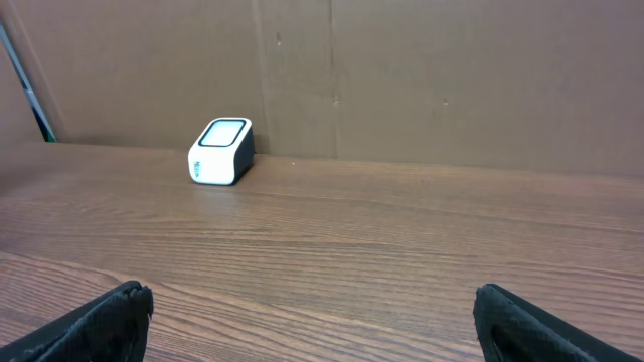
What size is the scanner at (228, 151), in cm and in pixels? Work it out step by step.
Actual size ~ 12.0 cm
Edge pixels: (188, 151), (255, 151)
Size in pixels = 255 - 188 = 67 px
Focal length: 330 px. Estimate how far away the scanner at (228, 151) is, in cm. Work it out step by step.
Depth = focal length * actual size / size in pixels = 330 * 12.0 / 67 = 59.1 cm
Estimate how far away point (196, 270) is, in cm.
38.0
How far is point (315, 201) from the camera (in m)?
0.51
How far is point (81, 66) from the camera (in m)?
0.77
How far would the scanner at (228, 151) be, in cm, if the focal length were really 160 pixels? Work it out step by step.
Depth = focal length * actual size / size in pixels = 160 * 12.0 / 67 = 28.7 cm
